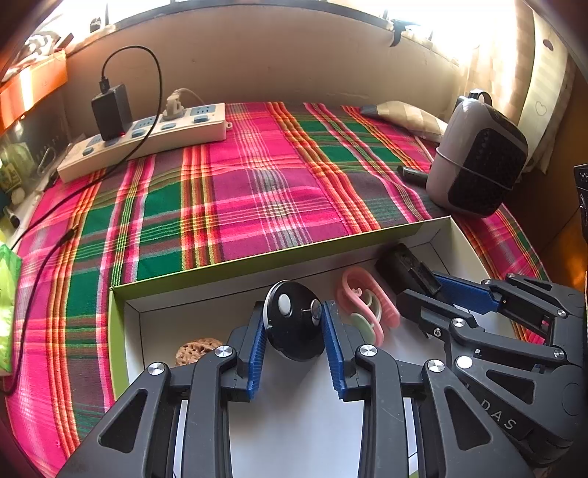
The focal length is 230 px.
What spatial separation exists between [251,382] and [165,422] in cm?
3.4

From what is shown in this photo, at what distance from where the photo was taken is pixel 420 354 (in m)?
0.12

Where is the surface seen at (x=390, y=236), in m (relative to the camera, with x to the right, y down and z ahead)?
(0.065, -0.009, 0.143)

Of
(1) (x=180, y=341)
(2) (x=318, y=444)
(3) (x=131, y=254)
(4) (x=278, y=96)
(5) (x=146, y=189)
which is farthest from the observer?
(4) (x=278, y=96)

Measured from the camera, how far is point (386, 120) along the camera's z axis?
1.133 feet

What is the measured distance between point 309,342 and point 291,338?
0.037 feet

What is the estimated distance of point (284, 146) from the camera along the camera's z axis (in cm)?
24.6

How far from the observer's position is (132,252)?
0.468ft

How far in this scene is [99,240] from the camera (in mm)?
144

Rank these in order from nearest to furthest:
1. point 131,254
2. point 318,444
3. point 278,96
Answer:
1. point 318,444
2. point 131,254
3. point 278,96

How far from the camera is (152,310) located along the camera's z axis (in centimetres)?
12.0

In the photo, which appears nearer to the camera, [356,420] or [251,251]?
[356,420]

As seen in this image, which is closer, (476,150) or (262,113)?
(476,150)

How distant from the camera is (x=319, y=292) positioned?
0.467ft

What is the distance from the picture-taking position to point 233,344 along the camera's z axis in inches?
3.32

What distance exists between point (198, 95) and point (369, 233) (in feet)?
1.36

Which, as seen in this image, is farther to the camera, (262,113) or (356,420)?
(262,113)

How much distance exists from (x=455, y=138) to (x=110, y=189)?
35.7cm

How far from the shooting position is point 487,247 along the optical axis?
0.20m

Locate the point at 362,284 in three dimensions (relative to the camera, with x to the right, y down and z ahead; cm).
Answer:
(4.2, 2.1, 13.3)

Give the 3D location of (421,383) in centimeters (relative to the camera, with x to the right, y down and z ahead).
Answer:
(4.5, 4.7, 6.1)

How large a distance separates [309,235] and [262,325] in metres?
0.09

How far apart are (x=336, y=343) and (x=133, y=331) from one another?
112 mm
